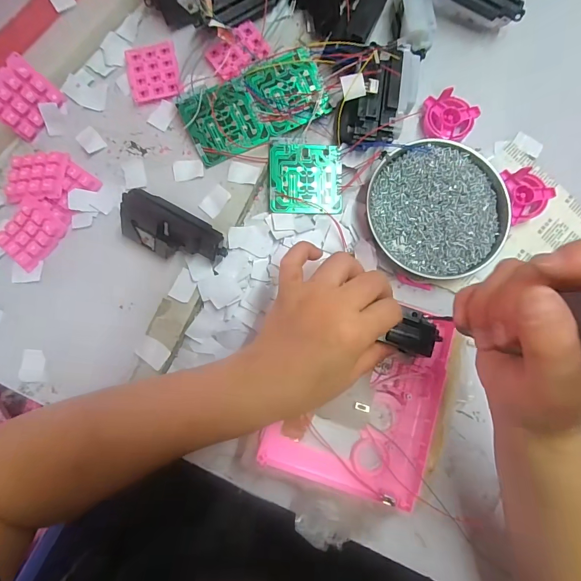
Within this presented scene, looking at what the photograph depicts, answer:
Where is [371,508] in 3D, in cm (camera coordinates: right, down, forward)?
(6.8, 18.3, 30.1)

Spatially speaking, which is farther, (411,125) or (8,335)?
(411,125)

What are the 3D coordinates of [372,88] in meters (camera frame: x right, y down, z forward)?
(0.077, -0.188, 0.336)

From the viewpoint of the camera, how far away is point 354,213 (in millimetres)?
365

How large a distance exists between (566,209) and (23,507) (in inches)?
20.73

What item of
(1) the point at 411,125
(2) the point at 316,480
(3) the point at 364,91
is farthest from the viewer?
(1) the point at 411,125

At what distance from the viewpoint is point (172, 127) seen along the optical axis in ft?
1.20

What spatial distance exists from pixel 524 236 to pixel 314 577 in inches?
15.90

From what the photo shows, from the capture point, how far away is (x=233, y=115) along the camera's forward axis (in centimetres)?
35.6

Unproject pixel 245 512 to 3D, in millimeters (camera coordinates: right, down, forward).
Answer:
(-46, 227, 368)

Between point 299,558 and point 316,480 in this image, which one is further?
point 299,558

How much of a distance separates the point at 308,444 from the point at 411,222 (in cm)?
23.1

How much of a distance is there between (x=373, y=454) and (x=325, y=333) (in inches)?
5.30

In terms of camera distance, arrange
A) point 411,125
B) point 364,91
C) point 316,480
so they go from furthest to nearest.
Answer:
1. point 411,125
2. point 364,91
3. point 316,480

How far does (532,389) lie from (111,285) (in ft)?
1.11

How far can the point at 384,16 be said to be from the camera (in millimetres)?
384

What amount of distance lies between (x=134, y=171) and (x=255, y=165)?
121 millimetres

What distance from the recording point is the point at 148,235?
327mm

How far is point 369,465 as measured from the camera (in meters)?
0.30

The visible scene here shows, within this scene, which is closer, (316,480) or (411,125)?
(316,480)

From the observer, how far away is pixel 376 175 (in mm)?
353

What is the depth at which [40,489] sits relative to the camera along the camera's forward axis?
0.764ft

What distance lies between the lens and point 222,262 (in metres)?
0.34
